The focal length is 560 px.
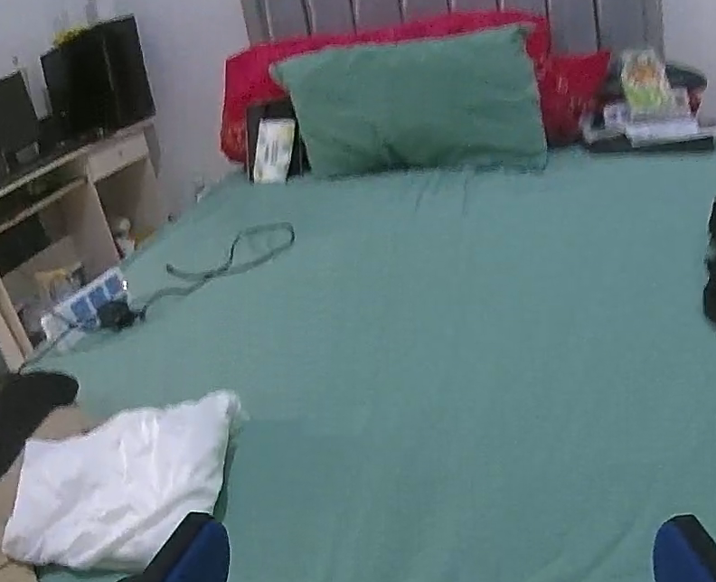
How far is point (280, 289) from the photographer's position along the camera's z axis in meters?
0.881

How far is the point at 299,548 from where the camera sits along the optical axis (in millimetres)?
422

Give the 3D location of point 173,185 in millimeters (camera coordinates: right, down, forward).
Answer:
(-799, -465, 2294)

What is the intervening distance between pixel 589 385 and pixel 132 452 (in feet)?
1.544

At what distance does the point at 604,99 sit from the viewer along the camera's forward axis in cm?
136.9

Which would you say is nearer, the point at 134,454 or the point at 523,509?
the point at 523,509

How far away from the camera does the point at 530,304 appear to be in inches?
26.77

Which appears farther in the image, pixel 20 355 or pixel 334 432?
pixel 20 355

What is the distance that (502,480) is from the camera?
1.432ft

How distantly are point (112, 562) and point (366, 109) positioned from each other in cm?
118.2

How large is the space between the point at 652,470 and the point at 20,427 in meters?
0.677

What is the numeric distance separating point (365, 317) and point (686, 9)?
1.793m

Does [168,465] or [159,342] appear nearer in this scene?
[168,465]

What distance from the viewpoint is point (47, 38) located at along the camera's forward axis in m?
2.038

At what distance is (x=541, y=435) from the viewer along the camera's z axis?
471 mm

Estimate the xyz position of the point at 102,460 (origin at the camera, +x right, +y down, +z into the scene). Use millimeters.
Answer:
(-273, 165, 523)

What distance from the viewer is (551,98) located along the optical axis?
4.340 ft

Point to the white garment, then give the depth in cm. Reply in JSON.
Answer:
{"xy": [122, 485], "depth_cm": 50.5}
